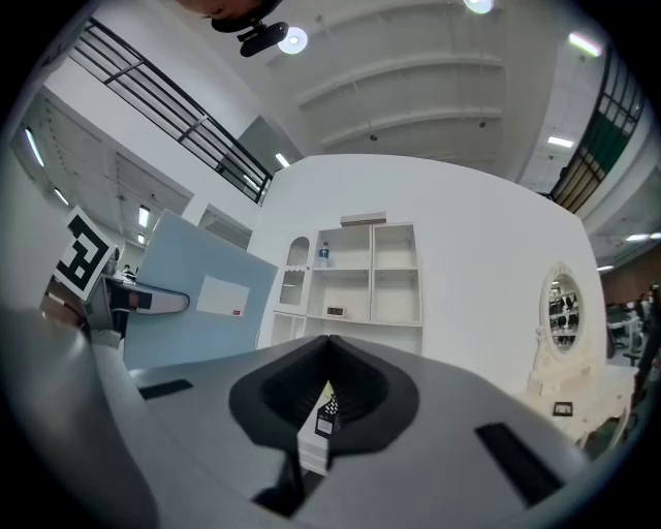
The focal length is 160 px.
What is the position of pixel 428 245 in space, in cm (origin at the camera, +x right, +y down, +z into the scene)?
(71.5, -12.2, 103.9)

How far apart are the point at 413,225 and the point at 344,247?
58.3 cm

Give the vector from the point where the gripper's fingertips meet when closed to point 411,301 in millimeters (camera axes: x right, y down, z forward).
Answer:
(551, 213, 864)

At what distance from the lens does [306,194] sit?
188.5cm

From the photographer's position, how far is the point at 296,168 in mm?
2331

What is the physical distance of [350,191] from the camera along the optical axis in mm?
1562

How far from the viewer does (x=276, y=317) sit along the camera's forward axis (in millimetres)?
1050

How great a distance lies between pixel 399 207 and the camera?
4.106 feet

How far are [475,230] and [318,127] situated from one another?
467.7 cm

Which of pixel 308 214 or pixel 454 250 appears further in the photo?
pixel 308 214

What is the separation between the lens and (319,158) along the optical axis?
2.148 meters

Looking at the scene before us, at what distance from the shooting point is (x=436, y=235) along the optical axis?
40.77 inches

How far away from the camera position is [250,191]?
2.523 meters

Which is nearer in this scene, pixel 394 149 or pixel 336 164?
pixel 336 164

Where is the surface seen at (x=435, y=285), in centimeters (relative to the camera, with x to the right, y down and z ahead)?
(69.9, 16.0, 92.7)

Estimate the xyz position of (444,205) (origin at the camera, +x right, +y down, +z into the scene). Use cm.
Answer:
(94.0, -47.1, 108.3)

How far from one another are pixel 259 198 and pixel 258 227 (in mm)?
733

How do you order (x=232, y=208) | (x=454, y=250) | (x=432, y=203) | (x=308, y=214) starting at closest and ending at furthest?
(x=454, y=250), (x=432, y=203), (x=308, y=214), (x=232, y=208)

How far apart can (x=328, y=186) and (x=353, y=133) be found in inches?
131.64

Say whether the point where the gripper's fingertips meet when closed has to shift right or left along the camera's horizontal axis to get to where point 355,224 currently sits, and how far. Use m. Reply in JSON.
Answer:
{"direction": "right", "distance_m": 0.178}

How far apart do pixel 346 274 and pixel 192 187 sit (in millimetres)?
2118

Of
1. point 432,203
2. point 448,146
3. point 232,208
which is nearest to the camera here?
point 432,203

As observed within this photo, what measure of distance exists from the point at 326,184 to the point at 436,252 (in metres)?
1.432

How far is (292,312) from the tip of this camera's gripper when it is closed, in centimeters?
96.6

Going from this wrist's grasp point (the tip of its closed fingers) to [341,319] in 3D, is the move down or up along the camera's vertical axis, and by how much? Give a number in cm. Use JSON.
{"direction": "down", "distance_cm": 28.5}

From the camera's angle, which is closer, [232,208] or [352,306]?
[352,306]

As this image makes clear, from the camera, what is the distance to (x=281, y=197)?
2157 millimetres
